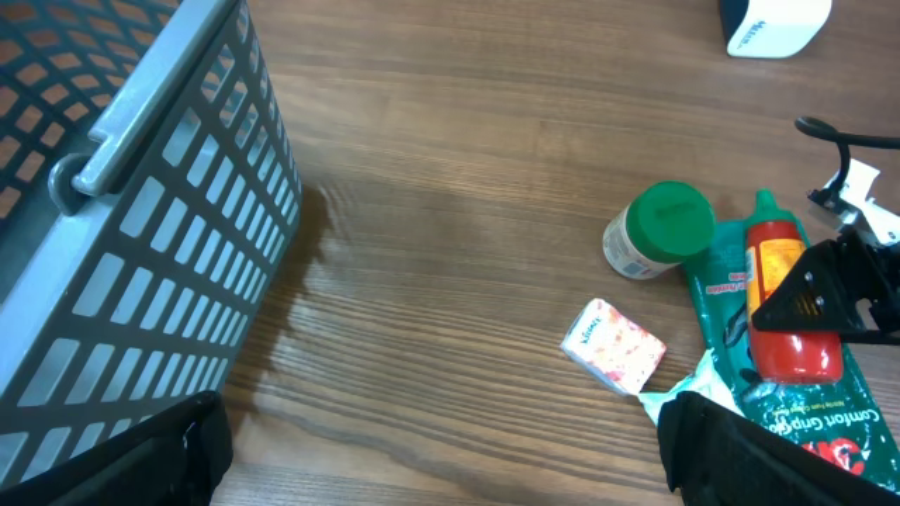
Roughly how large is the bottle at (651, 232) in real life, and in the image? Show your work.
Physical span ≈ 9.8 cm
Edges: (606, 258), (708, 201)
Span in pixels = √((708 − 606)² + (258 − 201)²) = 117 px
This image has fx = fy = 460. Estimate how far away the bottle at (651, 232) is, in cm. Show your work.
Depth = focal length × physical span ÷ span in pixels = 460 × 9.8 ÷ 117 = 38.5 cm
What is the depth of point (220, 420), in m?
0.09
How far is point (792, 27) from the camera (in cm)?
48.8
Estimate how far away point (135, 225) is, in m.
0.19
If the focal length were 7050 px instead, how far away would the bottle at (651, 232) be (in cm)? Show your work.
Depth = focal length × physical span ÷ span in pixels = 7050 × 9.8 ÷ 117 = 590.5 cm
